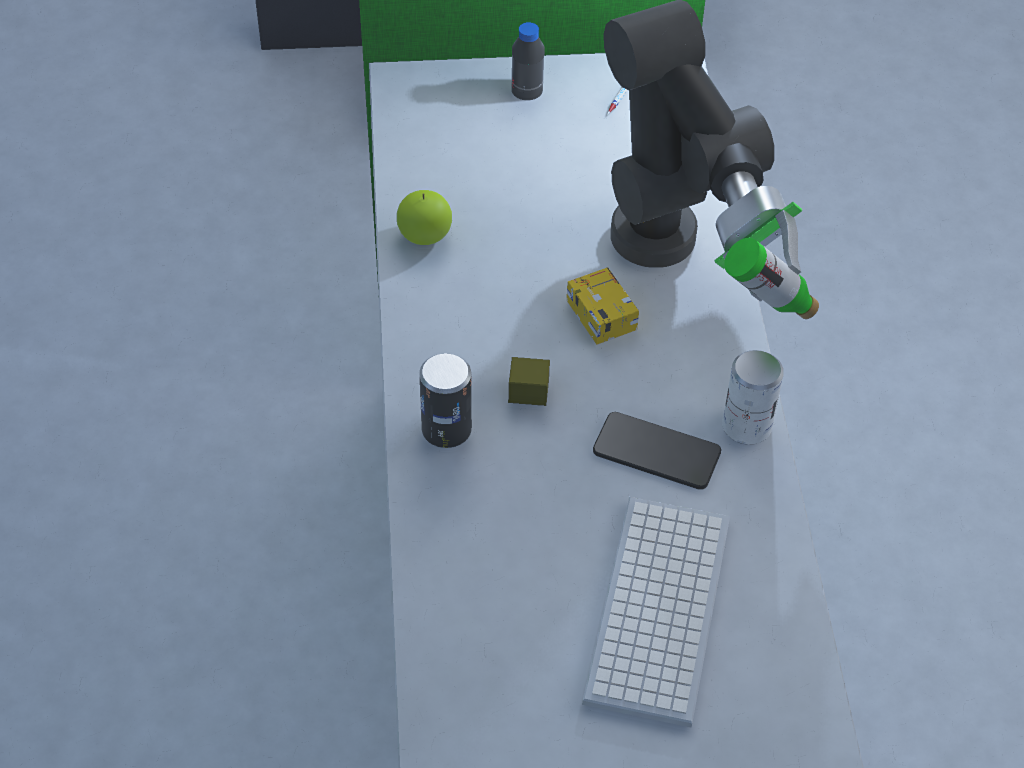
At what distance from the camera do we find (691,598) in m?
2.152

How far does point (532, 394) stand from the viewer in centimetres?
233.9

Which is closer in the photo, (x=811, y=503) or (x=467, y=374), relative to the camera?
(x=467, y=374)

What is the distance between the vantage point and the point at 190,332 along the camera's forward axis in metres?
3.650

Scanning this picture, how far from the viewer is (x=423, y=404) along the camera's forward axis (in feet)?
7.411

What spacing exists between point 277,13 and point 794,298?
2243 mm

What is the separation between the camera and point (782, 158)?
13.141 feet

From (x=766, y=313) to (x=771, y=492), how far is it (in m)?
1.477

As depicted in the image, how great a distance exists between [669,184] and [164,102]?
6.547ft

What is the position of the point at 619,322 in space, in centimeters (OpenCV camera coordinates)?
(14.7, -8.4, 241.1)

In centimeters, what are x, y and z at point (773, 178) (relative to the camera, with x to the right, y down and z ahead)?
(58.7, -46.2, 396.4)

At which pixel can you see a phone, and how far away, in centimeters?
[657, 450], 230.2 centimeters

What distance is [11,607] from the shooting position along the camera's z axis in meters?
3.225

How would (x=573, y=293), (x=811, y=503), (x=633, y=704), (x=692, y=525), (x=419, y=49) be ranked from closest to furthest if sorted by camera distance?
1. (x=633, y=704)
2. (x=692, y=525)
3. (x=573, y=293)
4. (x=419, y=49)
5. (x=811, y=503)

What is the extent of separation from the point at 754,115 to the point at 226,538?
1437 millimetres

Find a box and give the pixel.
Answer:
(602, 305)

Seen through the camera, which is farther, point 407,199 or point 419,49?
point 419,49

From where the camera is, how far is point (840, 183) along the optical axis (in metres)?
3.957

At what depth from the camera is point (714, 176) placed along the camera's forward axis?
7.707ft
